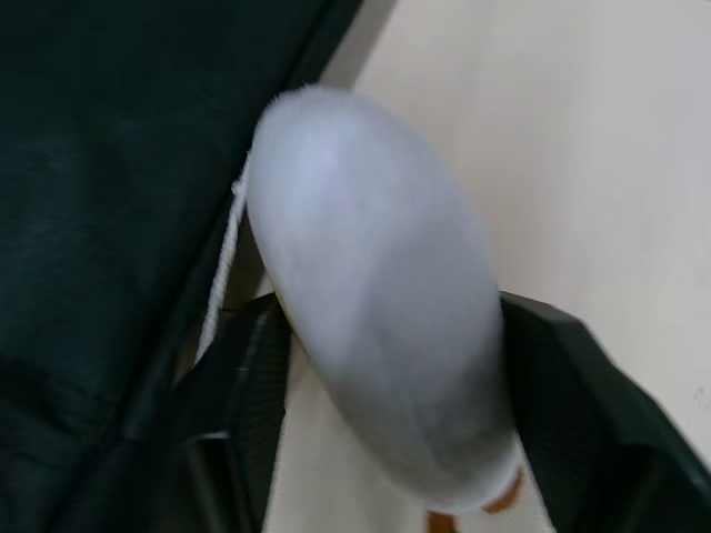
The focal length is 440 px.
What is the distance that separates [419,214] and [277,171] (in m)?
0.03

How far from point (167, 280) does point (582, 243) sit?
10.3 centimetres

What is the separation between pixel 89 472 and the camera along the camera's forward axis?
0.263 feet

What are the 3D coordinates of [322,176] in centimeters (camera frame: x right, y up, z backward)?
(-0.6, 1.4, -7.1)

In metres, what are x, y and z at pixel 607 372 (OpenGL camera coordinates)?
(0.037, -0.016, -0.065)

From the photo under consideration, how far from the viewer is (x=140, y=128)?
8.8cm

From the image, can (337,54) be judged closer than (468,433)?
No

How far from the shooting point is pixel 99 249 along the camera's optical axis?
0.08 meters

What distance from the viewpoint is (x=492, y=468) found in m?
0.08

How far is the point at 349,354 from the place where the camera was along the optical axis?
6.9cm

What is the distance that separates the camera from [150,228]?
0.281 ft

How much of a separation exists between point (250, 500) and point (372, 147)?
58 mm

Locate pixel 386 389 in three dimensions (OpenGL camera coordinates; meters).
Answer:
(0.004, -0.019, -0.068)

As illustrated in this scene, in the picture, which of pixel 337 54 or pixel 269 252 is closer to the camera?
pixel 269 252

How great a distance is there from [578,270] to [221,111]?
9.5cm

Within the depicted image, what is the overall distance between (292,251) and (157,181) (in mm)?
37

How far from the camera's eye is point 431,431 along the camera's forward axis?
7.1cm

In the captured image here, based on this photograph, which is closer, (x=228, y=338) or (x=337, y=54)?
(x=228, y=338)

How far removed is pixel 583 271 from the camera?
0.374 ft

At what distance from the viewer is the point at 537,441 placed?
0.07 metres
